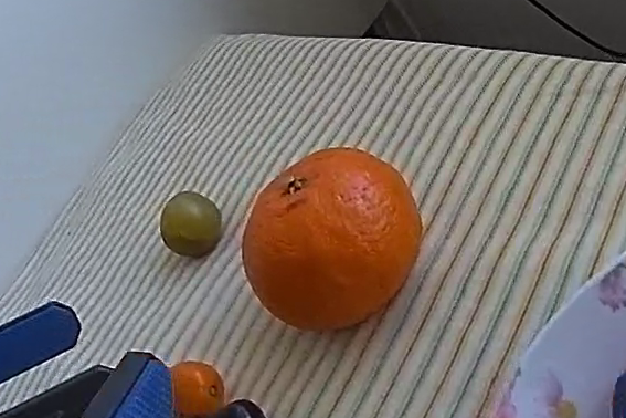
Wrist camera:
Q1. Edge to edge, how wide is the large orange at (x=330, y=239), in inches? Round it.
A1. 3

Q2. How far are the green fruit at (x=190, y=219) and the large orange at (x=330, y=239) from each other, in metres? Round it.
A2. 0.12

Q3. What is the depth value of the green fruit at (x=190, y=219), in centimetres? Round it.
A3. 33

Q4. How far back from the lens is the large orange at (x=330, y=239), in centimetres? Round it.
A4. 24

